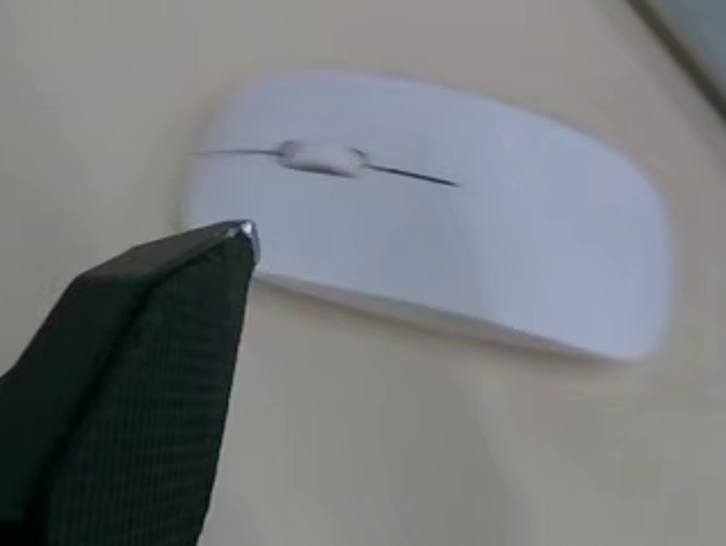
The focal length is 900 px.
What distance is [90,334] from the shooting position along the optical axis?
0.073m

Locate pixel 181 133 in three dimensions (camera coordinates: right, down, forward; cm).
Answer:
(-4.2, -3.3, 21.5)

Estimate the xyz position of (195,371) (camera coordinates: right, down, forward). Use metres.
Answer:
(-0.015, 0.009, 0.086)

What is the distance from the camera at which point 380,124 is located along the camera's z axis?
21.1 centimetres

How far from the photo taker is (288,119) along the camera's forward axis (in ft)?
0.700

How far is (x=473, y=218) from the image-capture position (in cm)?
20.5

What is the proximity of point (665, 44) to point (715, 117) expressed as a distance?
0.027m

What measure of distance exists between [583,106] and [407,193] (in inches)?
2.53

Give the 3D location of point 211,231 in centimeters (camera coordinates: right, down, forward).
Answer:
(-1.6, -0.5, 10.1)

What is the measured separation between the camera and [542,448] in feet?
0.614

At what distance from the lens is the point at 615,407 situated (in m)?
0.194

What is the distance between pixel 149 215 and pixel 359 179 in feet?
0.153

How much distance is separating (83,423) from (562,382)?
0.473ft

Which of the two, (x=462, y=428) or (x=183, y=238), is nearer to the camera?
(x=183, y=238)

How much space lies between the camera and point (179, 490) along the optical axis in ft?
0.271

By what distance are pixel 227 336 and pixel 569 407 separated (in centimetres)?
11.3

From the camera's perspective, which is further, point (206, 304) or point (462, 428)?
point (462, 428)

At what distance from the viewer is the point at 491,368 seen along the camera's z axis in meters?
0.195

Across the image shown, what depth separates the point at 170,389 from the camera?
0.080 metres

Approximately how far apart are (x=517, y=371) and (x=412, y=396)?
2.4 centimetres
